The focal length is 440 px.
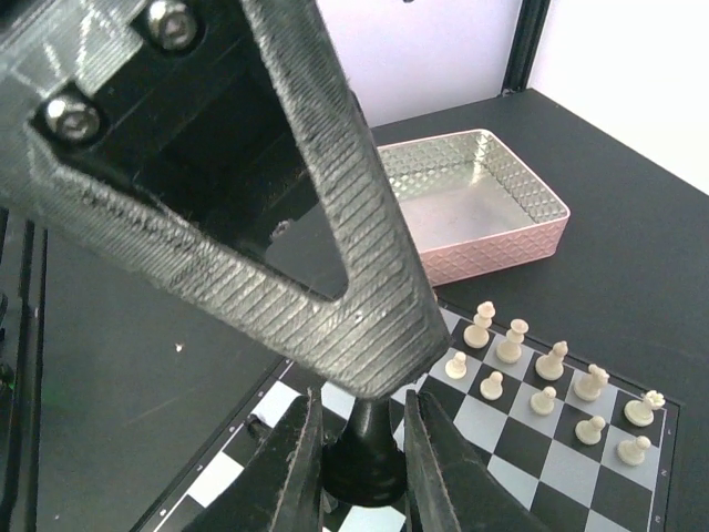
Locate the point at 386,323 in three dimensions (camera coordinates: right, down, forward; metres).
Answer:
(0.005, 0.008, 0.063)

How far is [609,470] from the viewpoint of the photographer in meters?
0.281

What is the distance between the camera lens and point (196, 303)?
0.216ft

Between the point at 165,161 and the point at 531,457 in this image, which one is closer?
the point at 165,161

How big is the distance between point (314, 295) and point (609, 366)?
0.367m

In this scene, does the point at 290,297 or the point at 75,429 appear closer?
the point at 290,297

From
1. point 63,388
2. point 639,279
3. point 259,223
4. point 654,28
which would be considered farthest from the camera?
point 654,28

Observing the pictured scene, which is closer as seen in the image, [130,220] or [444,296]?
[130,220]

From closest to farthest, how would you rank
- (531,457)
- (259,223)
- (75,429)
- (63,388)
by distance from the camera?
(259,223) → (531,457) → (75,429) → (63,388)

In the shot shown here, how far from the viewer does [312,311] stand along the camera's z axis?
6.4cm

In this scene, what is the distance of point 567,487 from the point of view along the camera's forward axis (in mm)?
275

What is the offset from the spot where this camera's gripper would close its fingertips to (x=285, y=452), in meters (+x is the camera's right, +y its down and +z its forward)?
(-0.013, -0.005, -0.030)

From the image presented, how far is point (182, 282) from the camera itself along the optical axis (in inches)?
2.58

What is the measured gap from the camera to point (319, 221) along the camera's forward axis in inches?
18.90

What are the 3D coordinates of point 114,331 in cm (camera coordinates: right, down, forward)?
(-21.0, 5.8, 38.3)

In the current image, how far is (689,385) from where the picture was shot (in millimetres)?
338

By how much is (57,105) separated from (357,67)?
0.617 metres

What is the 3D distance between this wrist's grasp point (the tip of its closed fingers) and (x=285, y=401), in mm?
239

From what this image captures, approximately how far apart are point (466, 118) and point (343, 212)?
2.085 ft

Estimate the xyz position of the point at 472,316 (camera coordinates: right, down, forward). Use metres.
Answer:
(0.104, 0.042, 0.368)

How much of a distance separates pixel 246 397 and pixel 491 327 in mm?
204

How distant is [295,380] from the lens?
1.086 feet

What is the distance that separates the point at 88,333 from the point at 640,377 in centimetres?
46.9

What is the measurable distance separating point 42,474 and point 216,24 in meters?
0.355

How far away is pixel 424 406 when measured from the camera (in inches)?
3.21

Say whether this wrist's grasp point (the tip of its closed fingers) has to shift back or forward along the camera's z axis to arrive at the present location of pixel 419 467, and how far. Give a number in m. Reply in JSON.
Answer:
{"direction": "back", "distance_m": 0.021}

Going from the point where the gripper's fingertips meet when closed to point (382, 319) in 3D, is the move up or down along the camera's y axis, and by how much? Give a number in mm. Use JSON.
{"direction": "up", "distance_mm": 26}
